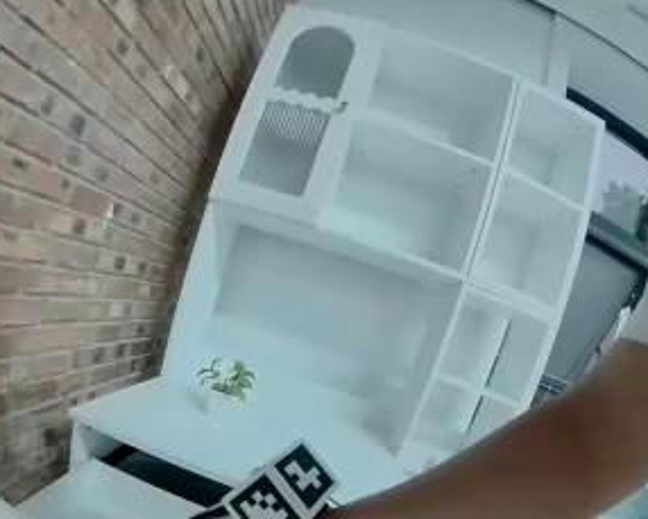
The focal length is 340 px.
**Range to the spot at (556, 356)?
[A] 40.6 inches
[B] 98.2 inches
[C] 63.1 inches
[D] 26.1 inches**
[C] 63.1 inches

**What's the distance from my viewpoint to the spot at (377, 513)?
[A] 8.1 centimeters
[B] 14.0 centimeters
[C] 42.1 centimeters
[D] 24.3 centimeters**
[D] 24.3 centimeters

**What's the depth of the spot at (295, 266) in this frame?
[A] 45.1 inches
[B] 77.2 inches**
[A] 45.1 inches

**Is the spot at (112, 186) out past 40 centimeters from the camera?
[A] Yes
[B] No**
[A] Yes

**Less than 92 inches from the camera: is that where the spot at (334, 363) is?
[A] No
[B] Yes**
[B] Yes

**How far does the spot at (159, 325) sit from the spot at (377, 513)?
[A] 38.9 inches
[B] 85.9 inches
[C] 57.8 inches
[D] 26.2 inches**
[A] 38.9 inches

